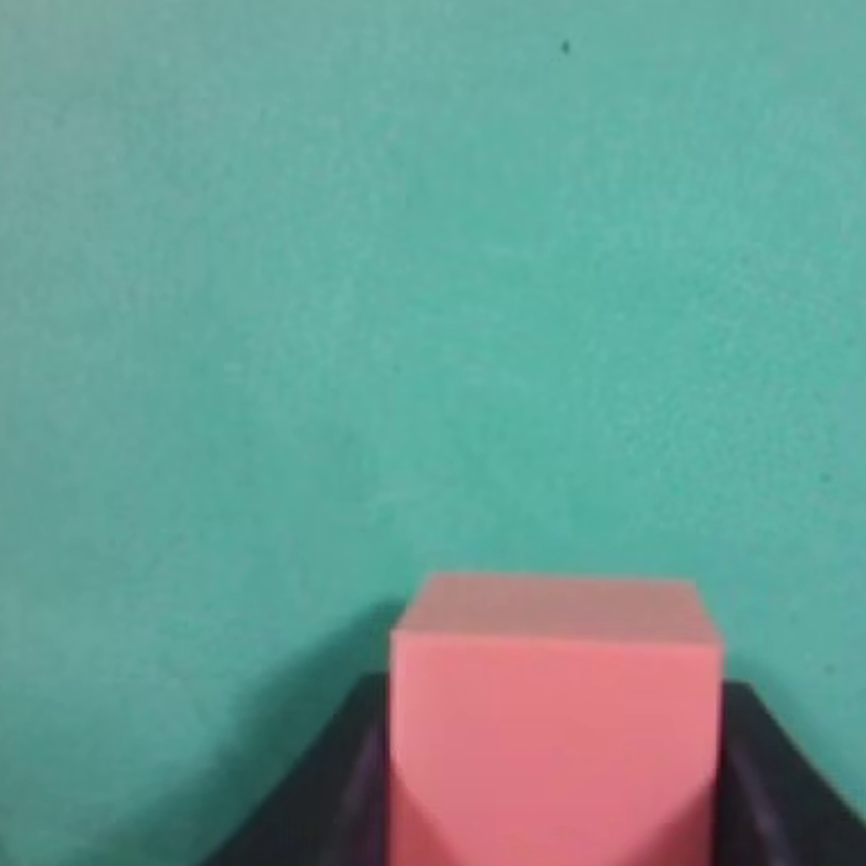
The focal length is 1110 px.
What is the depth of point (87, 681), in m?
0.133
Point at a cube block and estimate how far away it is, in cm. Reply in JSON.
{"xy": [554, 699], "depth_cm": 10.0}
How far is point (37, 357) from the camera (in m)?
0.135
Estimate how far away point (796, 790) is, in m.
0.093
